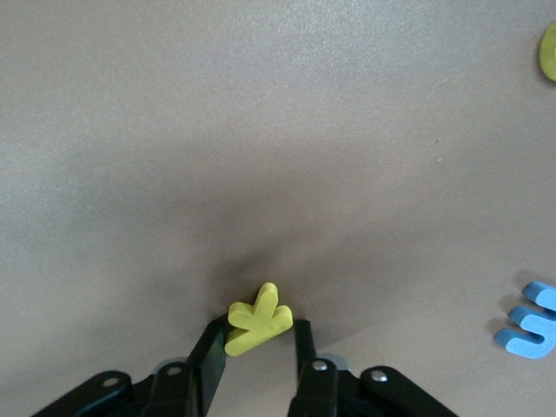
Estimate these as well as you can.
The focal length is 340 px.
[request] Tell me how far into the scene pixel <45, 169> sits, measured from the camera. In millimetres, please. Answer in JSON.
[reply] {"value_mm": 129}
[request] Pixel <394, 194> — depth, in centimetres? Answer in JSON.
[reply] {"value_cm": 14.1}
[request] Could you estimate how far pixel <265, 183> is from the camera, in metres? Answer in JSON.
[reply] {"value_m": 0.136}
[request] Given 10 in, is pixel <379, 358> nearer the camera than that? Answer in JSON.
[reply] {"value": true}
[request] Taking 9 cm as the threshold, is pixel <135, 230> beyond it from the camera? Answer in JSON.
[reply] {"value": true}
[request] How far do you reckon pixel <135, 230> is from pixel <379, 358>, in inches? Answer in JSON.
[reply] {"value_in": 5.1}
